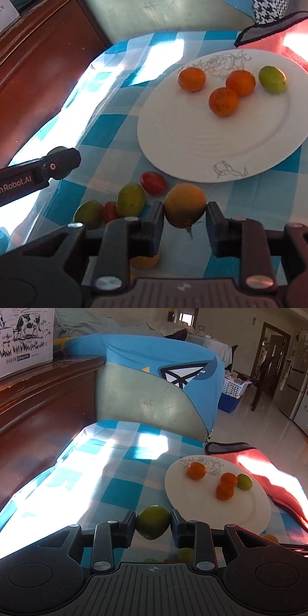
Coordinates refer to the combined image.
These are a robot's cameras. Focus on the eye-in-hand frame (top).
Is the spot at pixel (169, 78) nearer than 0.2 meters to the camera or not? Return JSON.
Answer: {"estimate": false}
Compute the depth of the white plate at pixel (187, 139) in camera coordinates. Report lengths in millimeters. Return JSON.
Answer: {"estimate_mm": 272}
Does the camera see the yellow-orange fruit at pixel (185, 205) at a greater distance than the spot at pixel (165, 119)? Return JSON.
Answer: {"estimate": false}
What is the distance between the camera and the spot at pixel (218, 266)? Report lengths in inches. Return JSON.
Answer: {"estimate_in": 7}
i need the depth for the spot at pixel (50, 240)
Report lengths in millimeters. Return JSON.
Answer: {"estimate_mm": 80}
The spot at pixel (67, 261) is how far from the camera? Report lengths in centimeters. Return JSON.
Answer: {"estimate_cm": 7}
